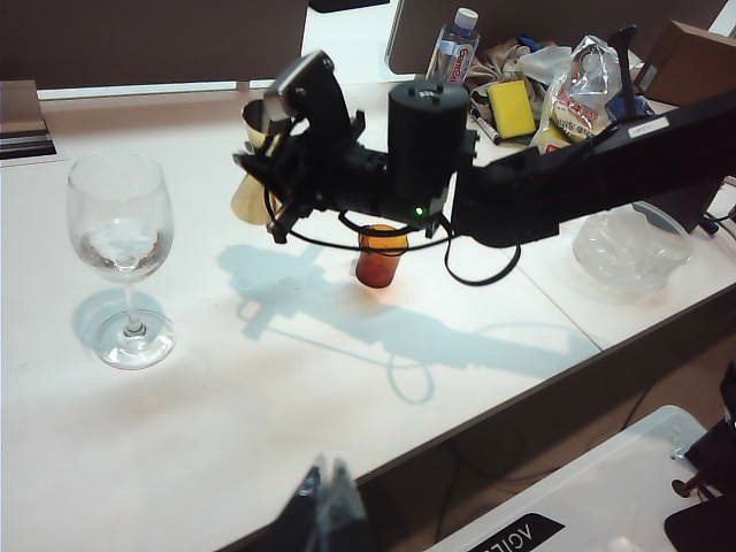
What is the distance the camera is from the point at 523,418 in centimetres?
139.4

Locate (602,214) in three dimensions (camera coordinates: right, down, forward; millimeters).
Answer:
(344, -97, 803)

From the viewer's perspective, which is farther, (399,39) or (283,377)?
(399,39)

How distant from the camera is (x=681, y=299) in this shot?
31.56 inches

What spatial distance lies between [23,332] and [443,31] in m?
0.693

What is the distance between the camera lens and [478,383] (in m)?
0.597

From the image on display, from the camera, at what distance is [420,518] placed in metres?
1.147

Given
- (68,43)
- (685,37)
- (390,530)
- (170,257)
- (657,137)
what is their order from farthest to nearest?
(685,37) > (390,530) > (68,43) > (170,257) > (657,137)

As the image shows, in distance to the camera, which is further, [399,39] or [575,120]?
[399,39]

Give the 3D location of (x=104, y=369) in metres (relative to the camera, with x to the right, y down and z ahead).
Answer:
(-0.262, 0.088, 0.502)

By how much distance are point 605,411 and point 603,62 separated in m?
0.944

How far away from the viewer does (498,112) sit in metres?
1.015

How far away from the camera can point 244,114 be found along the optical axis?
0.466 m

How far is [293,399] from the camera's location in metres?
0.527

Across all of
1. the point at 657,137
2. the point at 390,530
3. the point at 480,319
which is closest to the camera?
the point at 657,137

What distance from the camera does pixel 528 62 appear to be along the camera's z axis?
1009 mm

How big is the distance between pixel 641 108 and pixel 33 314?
1185 millimetres

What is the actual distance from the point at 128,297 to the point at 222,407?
0.481ft

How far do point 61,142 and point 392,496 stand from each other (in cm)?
93.4

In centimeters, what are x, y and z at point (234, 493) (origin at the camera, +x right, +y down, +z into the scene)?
(-12.3, 18.6, 44.9)

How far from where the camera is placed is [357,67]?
1118 mm

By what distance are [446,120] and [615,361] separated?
1.469 metres

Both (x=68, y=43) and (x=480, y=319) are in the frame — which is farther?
(x=68, y=43)
